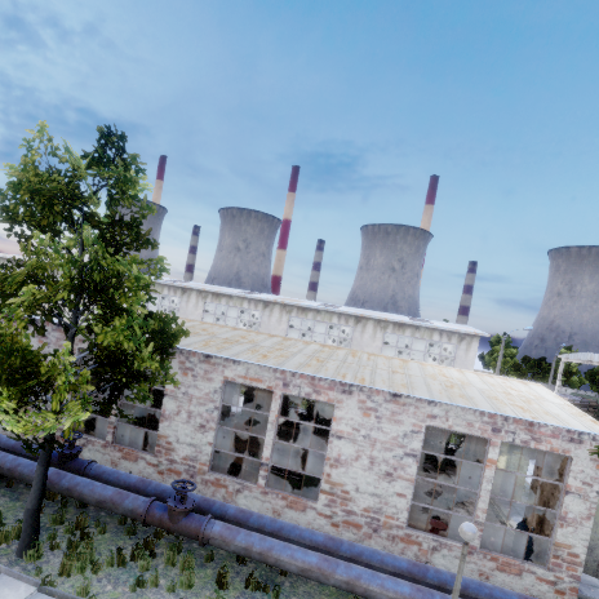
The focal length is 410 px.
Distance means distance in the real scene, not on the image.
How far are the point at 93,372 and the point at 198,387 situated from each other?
408 cm

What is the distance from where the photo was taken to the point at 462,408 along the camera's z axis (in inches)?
464

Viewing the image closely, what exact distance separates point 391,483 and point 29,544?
9554 millimetres

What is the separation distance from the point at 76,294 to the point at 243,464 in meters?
9.42

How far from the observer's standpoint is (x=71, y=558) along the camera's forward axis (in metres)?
8.36

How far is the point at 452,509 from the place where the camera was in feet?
54.9

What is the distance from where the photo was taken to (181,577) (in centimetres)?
873

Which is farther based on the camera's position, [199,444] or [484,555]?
[199,444]

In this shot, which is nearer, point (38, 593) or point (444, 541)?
point (38, 593)

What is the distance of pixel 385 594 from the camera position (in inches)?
337

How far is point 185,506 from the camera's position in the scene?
963cm

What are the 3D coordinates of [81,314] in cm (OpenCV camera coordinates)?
(-557, 42, 1010)

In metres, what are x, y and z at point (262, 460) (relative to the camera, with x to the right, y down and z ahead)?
(-1.20, 5.17, 12.65)

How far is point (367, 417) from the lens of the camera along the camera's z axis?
40.1 feet

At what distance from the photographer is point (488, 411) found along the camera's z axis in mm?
11503

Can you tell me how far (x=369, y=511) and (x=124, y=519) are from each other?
713 centimetres

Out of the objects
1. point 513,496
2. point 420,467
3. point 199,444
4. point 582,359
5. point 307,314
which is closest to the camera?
point 199,444

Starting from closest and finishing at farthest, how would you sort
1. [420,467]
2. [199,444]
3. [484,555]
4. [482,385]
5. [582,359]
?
[484,555], [199,444], [482,385], [420,467], [582,359]

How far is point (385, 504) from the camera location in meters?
11.9

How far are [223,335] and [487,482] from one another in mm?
10604

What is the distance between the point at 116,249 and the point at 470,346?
29.5m

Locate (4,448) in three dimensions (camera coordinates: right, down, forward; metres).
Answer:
(-9.25, 4.70, 11.80)

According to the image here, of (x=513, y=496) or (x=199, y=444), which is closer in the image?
(x=199, y=444)
